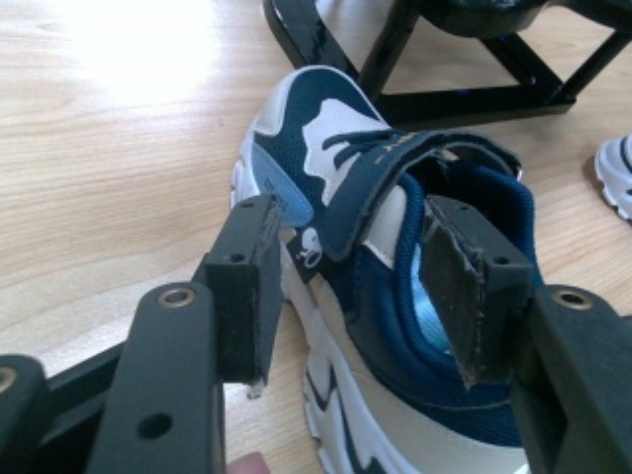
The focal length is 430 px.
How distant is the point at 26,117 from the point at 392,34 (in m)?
0.19

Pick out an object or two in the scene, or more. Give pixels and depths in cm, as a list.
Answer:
- navy sneaker [399,297]: 12.2 cm

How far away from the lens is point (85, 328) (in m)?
0.17

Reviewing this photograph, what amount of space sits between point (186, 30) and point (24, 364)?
28.0cm

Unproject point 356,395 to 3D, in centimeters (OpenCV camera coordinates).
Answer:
(1.4, 5.4, 14.4)

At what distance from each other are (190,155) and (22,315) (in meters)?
0.11

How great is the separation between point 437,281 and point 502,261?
0.02m

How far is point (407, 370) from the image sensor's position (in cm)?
11.9

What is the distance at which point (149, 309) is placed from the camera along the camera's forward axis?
7.1 centimetres

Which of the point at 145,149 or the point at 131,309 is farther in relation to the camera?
the point at 145,149

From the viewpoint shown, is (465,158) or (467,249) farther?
(465,158)

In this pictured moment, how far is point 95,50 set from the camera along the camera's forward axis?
9.90 inches

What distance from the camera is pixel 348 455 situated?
0.15 meters

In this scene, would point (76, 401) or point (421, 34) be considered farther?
point (421, 34)

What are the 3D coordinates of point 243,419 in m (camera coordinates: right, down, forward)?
(-0.028, 0.072, 0.169)

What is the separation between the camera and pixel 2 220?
0.18 meters

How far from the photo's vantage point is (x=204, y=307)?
0.231ft

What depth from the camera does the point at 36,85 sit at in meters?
0.22
